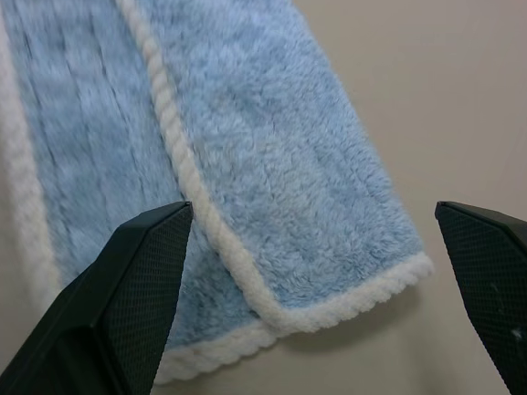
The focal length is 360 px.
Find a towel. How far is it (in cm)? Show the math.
Location: (156, 80)
Opposite edges: (11, 196), (335, 77)
Span in the image = √((335 - 11)² + (196 - 77)²) = 345 px
Physical span ≈ 12.8 cm
Distance = focal length × physical span / span in the image = 360 × 12.8 / 345 = 13.4 cm
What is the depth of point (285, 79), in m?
0.147
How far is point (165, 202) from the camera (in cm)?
11.4
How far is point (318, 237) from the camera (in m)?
0.126
